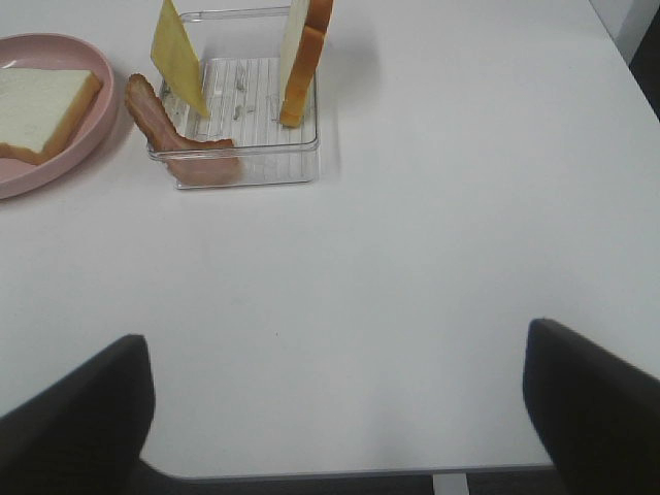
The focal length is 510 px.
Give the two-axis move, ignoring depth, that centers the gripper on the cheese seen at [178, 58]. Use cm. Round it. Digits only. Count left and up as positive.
13, 5
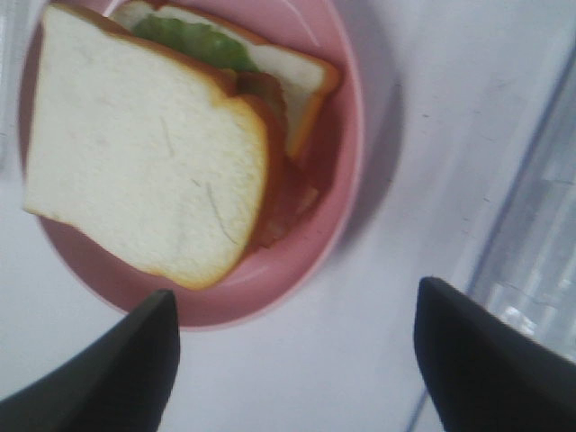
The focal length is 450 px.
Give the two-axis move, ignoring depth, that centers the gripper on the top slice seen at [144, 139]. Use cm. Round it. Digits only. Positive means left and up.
6, 3
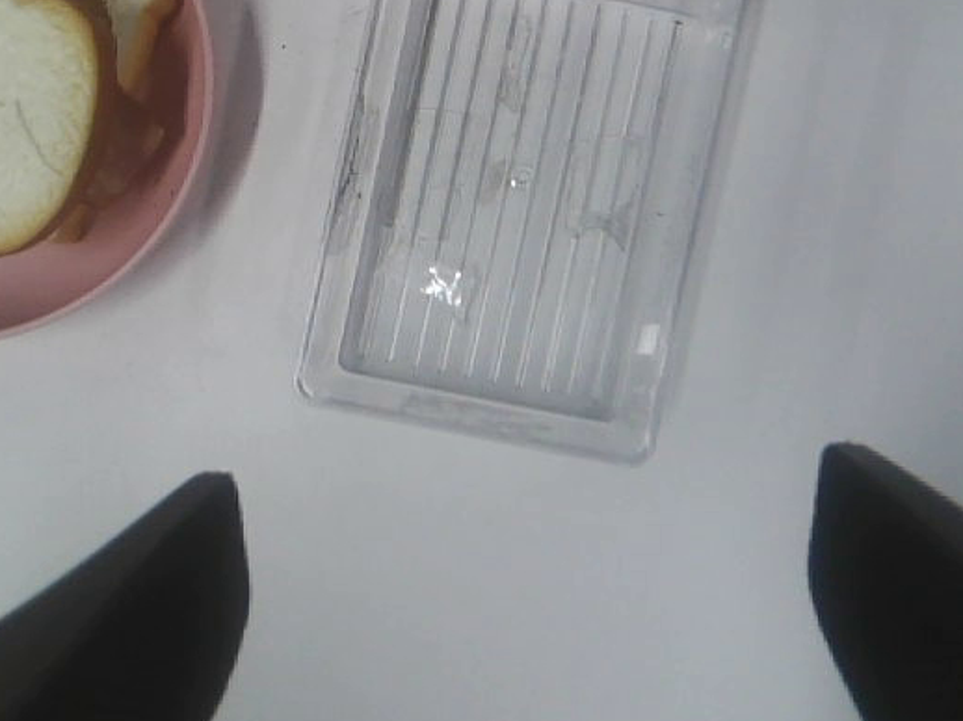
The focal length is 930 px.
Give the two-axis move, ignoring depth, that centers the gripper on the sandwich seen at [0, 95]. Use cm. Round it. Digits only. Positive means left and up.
17, 2
